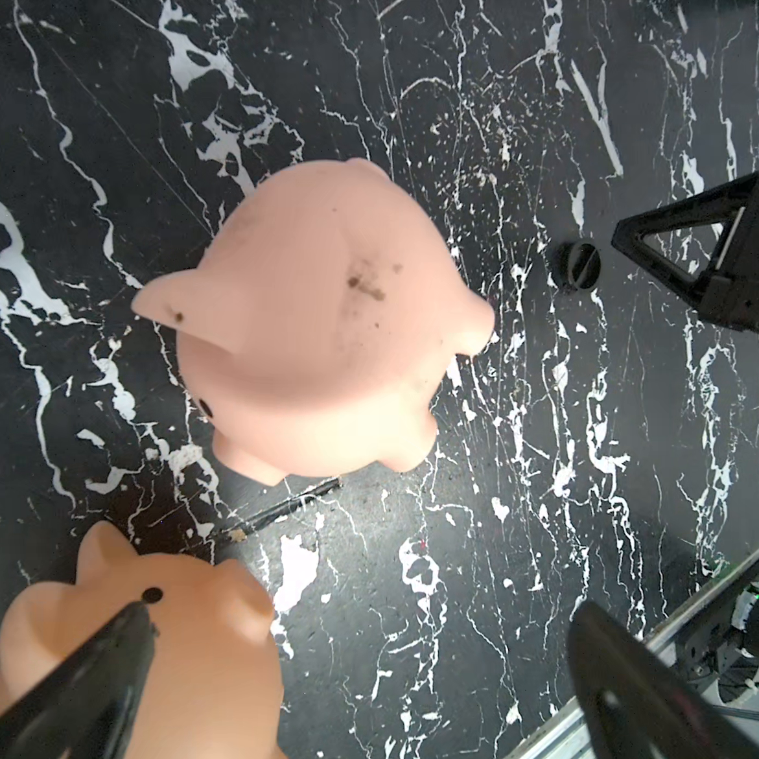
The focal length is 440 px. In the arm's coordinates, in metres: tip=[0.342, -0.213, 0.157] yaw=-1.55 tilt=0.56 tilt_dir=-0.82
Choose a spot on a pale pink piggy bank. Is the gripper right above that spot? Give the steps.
Pale pink piggy bank: at (324, 312)
Where the gripper would land: (246, 458)
Offset right in the picture ~ 0.005 m
Offset up in the picture ~ 0.066 m
Picture right, in the arm's axes = (cos(yaw), sin(yaw)) = (cos(-1.55), sin(-1.55)) = (0.021, -1.000)
Picture up, in the arm's axes = (-sin(yaw), cos(yaw)) = (1.000, 0.021)
Move = offset right * picture right + offset up * picture up = 0.005 * (0.021, -1.000) + 0.066 * (1.000, 0.021) = (0.066, -0.004) m
New position = tip + move = (0.342, -0.213) + (0.066, -0.004) = (0.408, -0.217) m
Length of the move = sqrt(0.066**2 + (-0.004)**2) = 0.066 m
Lined up (within 0.02 m)? 0.066 >= 0.02, so no
